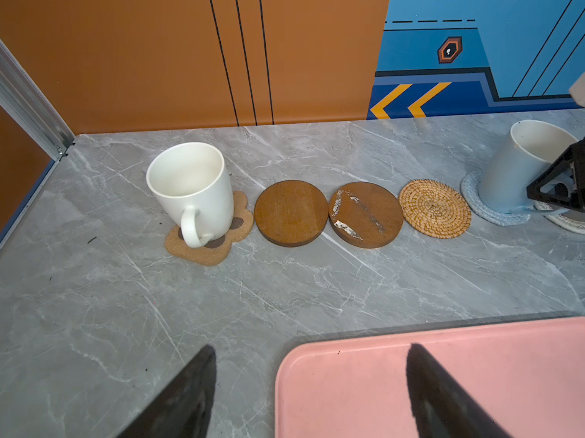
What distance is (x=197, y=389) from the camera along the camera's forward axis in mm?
82

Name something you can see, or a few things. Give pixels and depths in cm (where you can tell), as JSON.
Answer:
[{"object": "pink tray", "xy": [511, 385], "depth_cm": 25.0}, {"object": "tan paw coaster", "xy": [200, 255], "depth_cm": 35.1}, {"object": "white mug", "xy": [192, 190]}, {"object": "grey-blue knitted coaster", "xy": [469, 196], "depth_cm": 38.5}]

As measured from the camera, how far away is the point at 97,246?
14.74 inches

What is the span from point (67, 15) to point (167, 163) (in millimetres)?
299

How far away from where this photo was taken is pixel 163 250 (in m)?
0.366

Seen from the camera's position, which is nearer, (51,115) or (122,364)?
(122,364)

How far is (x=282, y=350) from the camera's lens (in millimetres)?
286

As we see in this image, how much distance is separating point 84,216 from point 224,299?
25.5 cm

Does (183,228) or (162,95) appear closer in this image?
(183,228)

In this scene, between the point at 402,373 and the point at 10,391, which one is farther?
the point at 10,391

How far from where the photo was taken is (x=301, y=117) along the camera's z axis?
542mm

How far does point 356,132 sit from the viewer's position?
19.55 inches

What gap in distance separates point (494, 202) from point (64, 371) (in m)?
0.561

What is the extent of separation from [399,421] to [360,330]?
83 millimetres

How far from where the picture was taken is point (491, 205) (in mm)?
365

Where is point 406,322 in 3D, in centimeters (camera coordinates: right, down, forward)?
(13.4, 11.2, 29.3)

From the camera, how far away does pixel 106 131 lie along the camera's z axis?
54.6 cm

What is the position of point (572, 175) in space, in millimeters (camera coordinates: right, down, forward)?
(329, -48, 277)
